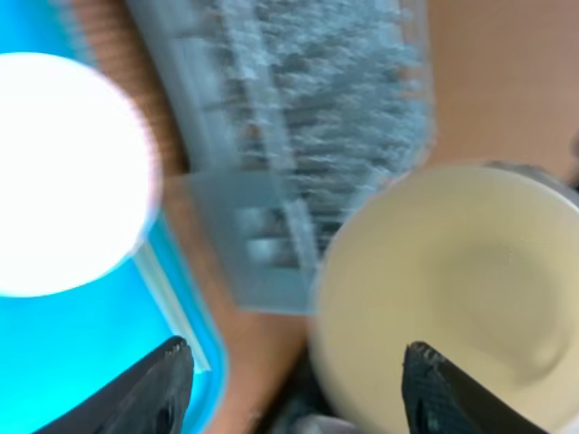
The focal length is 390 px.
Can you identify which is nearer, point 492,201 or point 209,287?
point 492,201

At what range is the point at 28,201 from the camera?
0.20m

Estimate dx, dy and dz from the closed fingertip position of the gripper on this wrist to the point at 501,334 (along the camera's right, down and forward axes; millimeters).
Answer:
(67, 4, 28)

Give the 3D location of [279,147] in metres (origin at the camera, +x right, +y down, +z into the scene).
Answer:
(-0.007, -0.051, 0.291)

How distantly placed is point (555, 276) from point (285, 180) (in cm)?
20.7

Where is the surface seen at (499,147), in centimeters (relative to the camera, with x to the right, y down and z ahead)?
(44.8, -14.8, 81.9)

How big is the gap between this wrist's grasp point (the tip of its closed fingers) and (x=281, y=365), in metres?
0.42

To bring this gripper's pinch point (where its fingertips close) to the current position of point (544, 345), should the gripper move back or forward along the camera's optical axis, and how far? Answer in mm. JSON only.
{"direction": "forward", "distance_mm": 24}

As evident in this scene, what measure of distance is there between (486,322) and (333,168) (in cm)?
40.3

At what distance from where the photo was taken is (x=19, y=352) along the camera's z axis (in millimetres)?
235

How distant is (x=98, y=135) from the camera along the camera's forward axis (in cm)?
23.7

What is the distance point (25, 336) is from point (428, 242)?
23.9 cm

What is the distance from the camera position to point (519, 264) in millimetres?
124

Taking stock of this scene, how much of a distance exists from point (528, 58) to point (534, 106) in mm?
95

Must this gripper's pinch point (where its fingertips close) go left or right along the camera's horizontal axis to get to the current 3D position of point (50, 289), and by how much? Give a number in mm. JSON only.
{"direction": "left", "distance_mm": 123}

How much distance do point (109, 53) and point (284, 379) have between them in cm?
40.3

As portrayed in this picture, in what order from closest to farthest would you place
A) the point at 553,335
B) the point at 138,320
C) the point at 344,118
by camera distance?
the point at 553,335
the point at 138,320
the point at 344,118

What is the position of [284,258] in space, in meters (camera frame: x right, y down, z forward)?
(-0.005, 0.037, 0.351)

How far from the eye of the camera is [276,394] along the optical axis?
1.563 feet

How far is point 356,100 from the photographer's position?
0.56 metres

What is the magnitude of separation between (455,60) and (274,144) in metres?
0.63

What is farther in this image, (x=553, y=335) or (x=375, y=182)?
(x=375, y=182)

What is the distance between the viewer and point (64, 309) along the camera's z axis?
0.841 ft

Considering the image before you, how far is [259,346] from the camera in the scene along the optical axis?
0.45 metres

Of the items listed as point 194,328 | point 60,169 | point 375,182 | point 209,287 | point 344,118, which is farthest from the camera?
point 375,182

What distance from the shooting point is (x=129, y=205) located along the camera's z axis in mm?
251

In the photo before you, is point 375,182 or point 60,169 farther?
point 375,182
